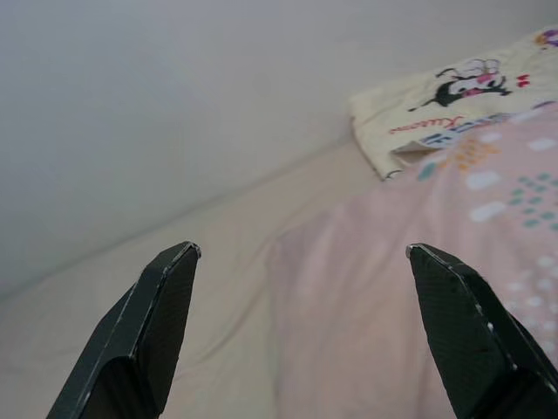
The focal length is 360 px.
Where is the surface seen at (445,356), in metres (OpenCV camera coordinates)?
(0.041, 0.037, 0.089)

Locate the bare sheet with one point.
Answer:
[217,288]

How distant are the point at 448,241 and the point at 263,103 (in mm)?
708

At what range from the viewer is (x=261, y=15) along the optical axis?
0.819 meters

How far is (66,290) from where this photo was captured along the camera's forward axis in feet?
2.907

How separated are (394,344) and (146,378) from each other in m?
0.213

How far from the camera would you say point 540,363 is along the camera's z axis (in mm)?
66

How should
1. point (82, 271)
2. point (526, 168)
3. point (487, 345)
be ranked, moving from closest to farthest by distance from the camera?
1. point (487, 345)
2. point (526, 168)
3. point (82, 271)

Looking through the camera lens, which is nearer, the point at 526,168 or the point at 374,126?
the point at 526,168

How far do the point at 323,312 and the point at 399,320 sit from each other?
0.076 metres

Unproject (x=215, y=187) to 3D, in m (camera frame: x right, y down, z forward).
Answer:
(-0.177, -0.059, 0.956)

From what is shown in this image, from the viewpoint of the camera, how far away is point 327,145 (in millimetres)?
951

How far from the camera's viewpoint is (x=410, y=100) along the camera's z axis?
855 millimetres

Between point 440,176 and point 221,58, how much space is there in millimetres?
678

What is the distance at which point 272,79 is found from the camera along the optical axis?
87.1 cm

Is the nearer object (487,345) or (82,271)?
(487,345)

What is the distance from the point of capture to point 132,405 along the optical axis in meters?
0.070

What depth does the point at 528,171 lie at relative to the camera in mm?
269
